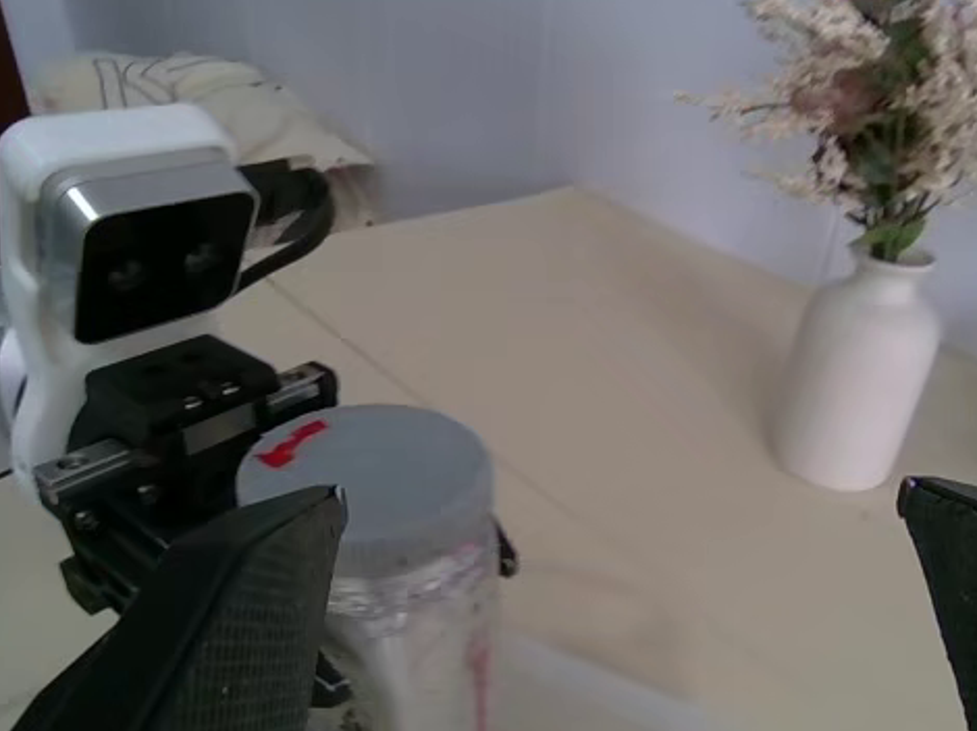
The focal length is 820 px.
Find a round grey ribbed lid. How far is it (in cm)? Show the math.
Position in the image: (414, 474)
Edge pixels: (238, 491), (491, 491)
Size in the image = 491 − 238 = 253 px
Actual size ≈ 5.1 cm
Depth = focal length × actual size ÷ size in the image = 820 × 5.1 ÷ 253 = 16.5 cm
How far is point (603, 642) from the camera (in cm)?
38.0
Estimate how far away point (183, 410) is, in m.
0.178
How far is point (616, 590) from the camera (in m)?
0.411
